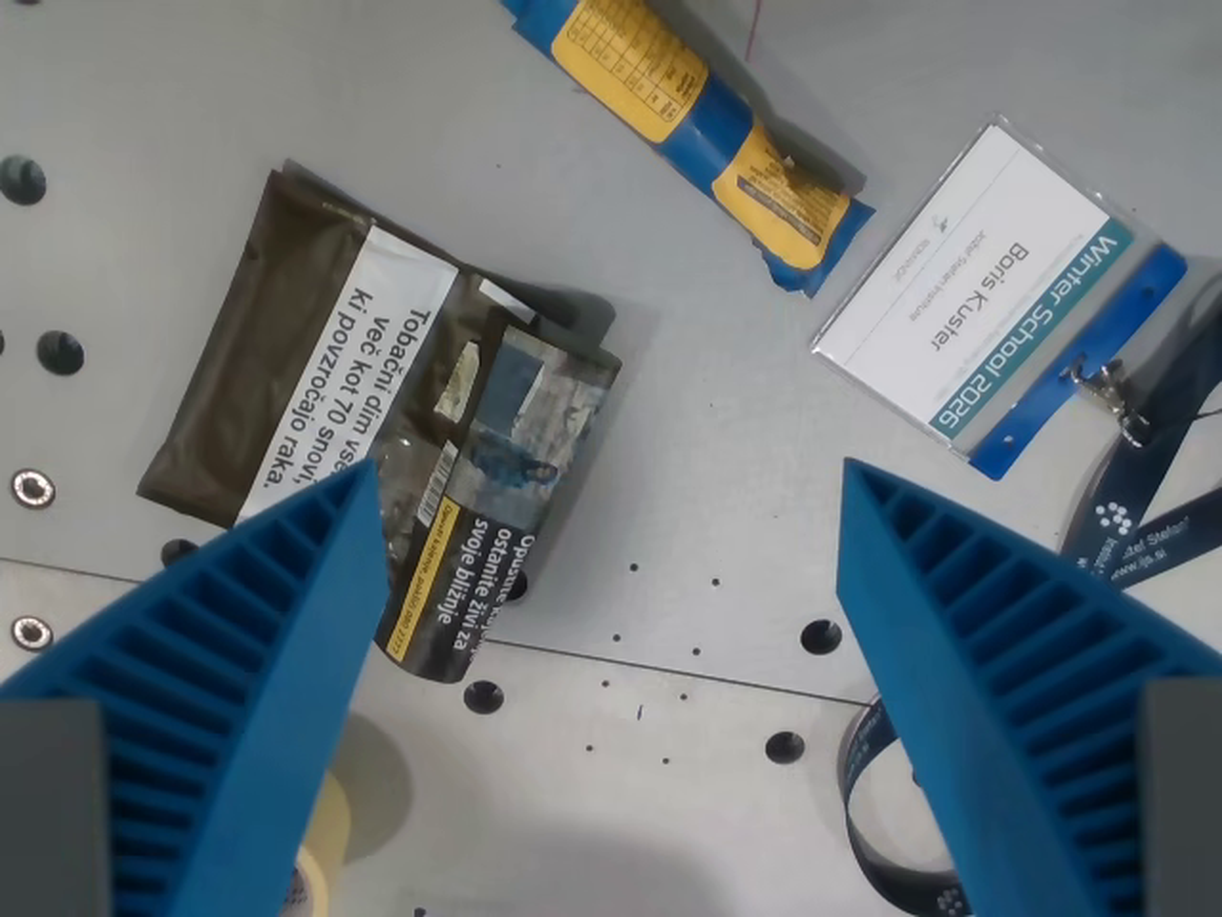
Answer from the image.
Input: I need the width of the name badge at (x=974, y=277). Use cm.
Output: 10.5cm
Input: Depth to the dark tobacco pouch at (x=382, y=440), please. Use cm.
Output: 46.9cm
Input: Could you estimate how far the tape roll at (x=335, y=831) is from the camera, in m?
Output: 0.519m
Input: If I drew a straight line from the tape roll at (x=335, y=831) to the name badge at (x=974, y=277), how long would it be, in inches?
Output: 14.2in
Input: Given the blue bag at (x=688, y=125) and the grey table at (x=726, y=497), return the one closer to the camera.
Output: The blue bag
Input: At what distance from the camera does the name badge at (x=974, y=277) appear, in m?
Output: 0.441m
